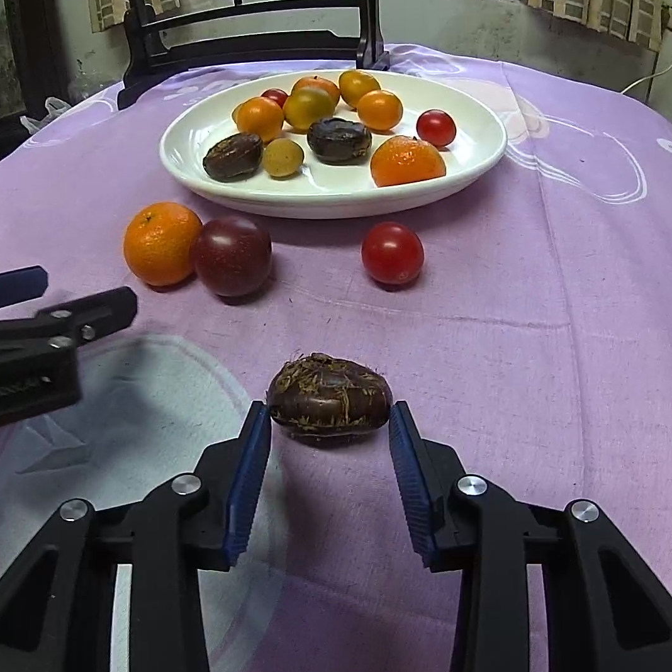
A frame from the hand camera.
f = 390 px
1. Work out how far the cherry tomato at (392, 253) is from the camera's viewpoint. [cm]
Its depth is about 17.5 cm.
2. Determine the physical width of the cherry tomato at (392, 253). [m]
My estimate is 0.031 m.
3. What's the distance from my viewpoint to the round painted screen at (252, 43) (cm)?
The depth is 40.9 cm.
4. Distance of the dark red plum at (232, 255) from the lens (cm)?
That's 16.7 cm.
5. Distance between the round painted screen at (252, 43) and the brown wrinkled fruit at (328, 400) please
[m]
About 0.489 m.
